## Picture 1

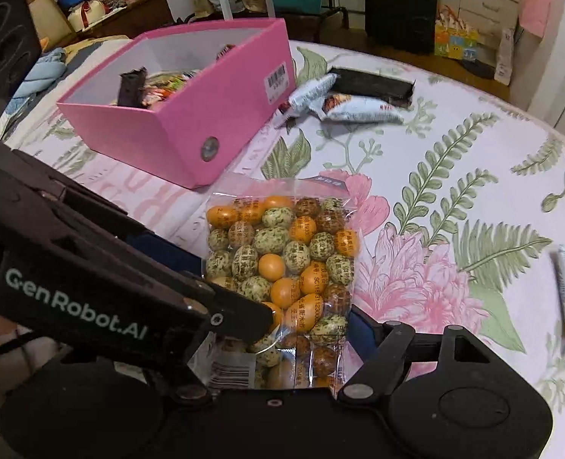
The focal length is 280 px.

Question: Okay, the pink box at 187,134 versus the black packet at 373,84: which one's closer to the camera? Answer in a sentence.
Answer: For the pink box at 187,134 versus the black packet at 373,84, closer to the camera is the pink box.

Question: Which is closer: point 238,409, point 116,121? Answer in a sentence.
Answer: Between point 238,409 and point 116,121, the one more in the foreground is point 238,409.

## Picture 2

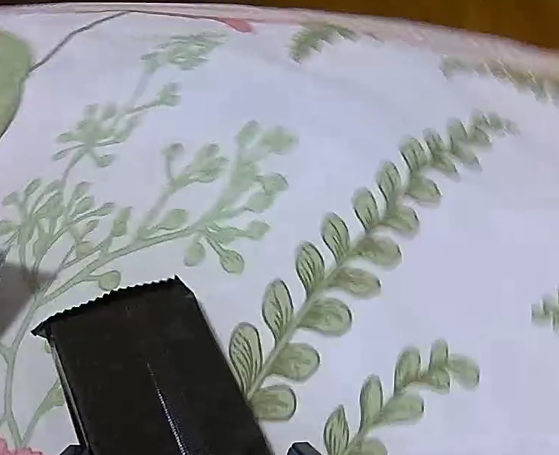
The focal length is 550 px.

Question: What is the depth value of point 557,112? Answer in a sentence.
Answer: The distance from the camera to point 557,112 is 26.5 cm.

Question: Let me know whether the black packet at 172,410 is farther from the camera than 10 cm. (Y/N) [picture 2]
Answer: Y.

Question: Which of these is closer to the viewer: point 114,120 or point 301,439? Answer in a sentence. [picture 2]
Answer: Between point 114,120 and point 301,439, the one more in the foreground is point 301,439.

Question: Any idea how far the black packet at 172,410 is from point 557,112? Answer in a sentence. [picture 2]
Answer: The segment joining the black packet at 172,410 and point 557,112 has a length of 24.4 cm.

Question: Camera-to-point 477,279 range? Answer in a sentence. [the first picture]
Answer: Looking through the camera, point 477,279 is about 19.4 cm away.

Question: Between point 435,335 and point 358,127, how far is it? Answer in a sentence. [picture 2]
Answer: From point 358,127 to point 435,335 it is 10.9 cm.

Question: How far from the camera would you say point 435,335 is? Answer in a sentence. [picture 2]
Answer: Along the camera's viewing axis, point 435,335 is 19.0 cm out.

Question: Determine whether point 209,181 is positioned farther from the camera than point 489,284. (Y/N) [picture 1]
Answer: Y.

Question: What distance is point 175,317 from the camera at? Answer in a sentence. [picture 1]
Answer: Point 175,317 sits 6.0 cm from the camera.

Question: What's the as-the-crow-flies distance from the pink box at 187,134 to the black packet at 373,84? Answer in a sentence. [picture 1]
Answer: The 3D distance between the pink box at 187,134 and the black packet at 373,84 comes to 24.4 cm.

